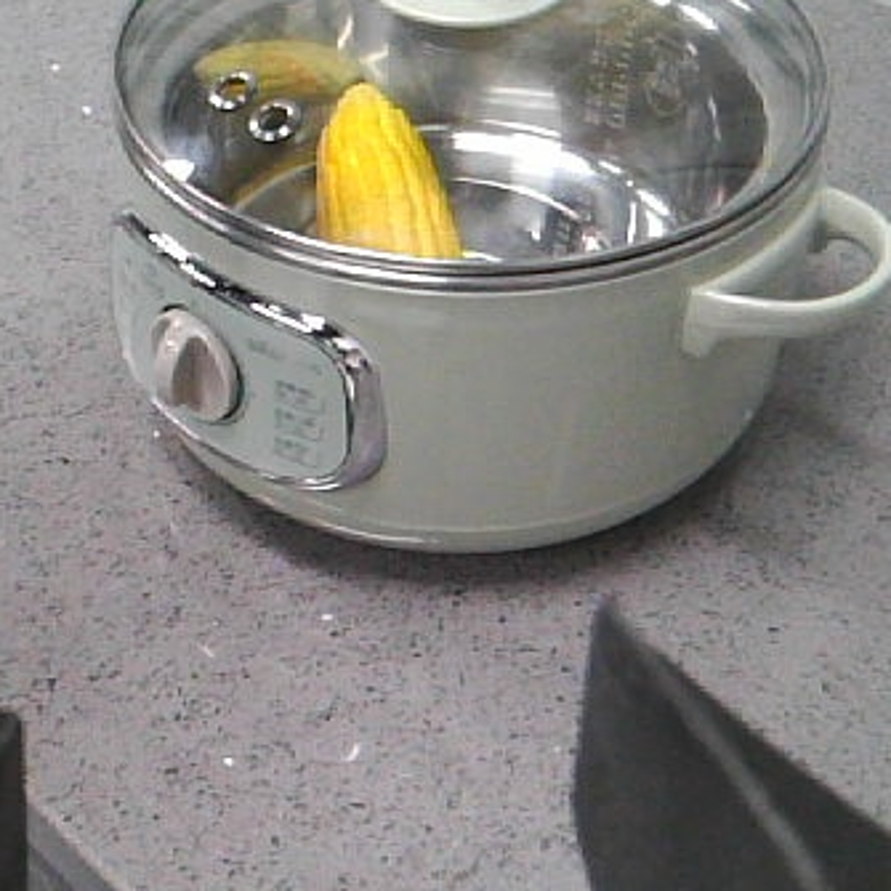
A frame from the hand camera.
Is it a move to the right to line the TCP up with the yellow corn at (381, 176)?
yes
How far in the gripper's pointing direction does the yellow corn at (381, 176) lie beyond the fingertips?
37.0 centimeters from the fingertips.
